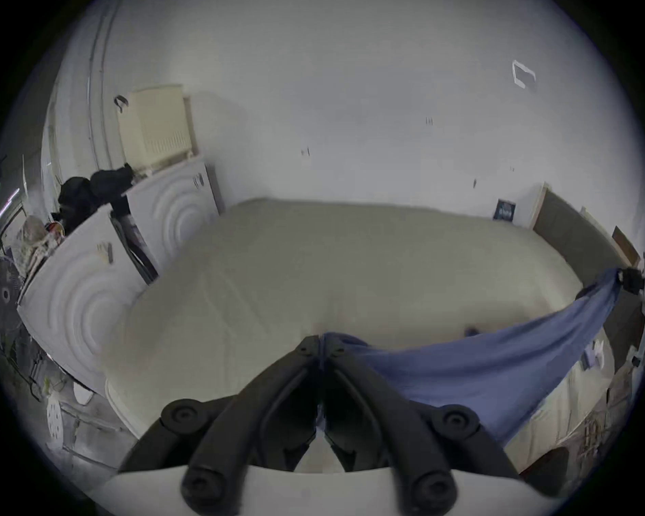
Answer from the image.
**Question:** Figure out whether the surface at (177, 126) or the surface at (454, 282) is nearer the camera.
A: the surface at (177, 126)
B: the surface at (454, 282)
**Answer:** B

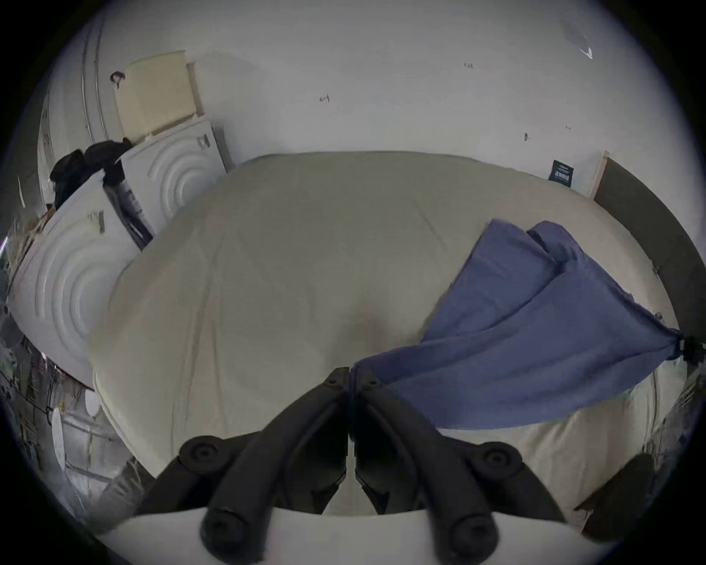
**Question:** Figure out whether the surface at (316, 335) or the surface at (261, 260) is nearer the camera.
A: the surface at (261, 260)
B: the surface at (316, 335)
**Answer:** B

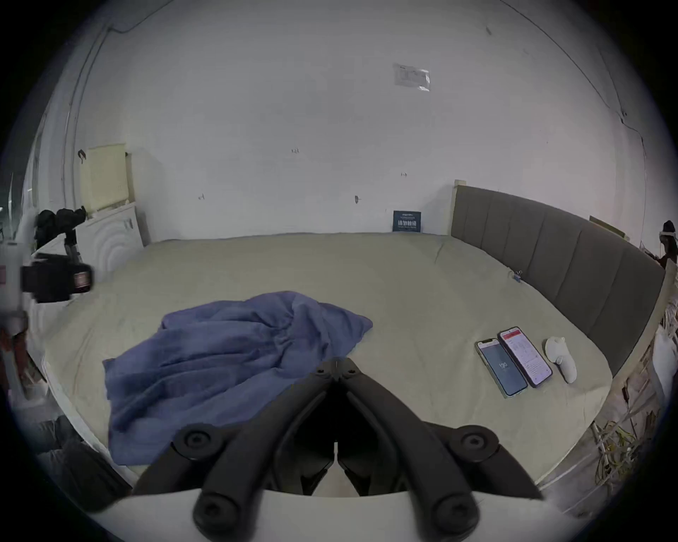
**Question:** Figure out whether the surface at (464, 413) or the surface at (421, 163) is nearer the camera.
A: the surface at (421, 163)
B: the surface at (464, 413)
**Answer:** B

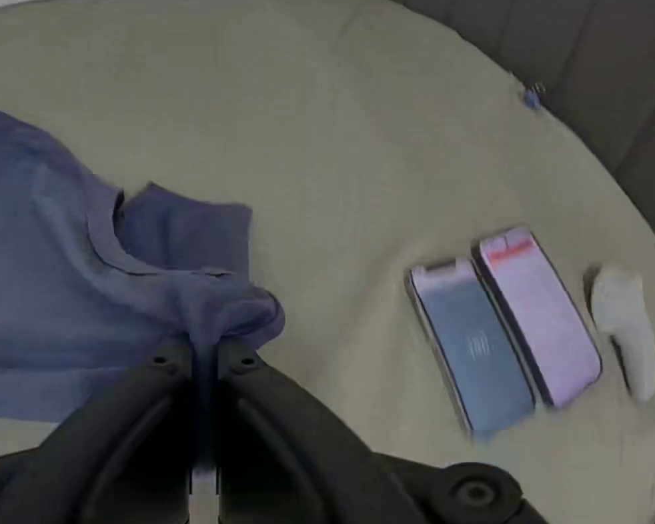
**Question:** Figure out whether the surface at (384, 385) or the surface at (495, 84) is nearer the camera.
A: the surface at (495, 84)
B: the surface at (384, 385)
**Answer:** B

